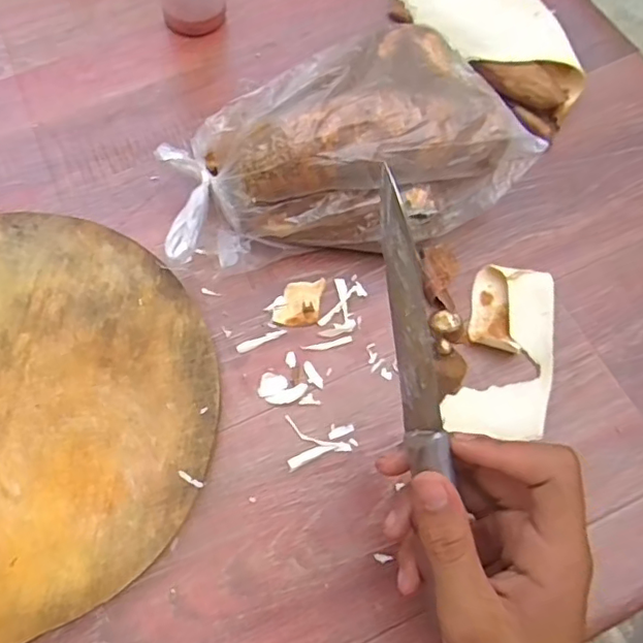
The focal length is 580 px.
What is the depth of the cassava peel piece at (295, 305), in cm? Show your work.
Opposite edges: (272, 313), (320, 313)
Physical span: about 3.0 cm
Span in the image = 320 - 272 = 48 px
Distance from the camera = focal length * physical span / span in the image = 580 * 3.0 / 48 = 36.2 cm
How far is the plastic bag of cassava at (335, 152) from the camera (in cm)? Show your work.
Opposite edges: (164, 253), (493, 87)
Physical span: about 22.5 cm
Span in the image = sqrt((493 - 164)^2 + (253 - 87)^2) = 369 px
Distance from the camera = focal length * physical span / span in the image = 580 * 22.5 / 369 = 35.4 cm
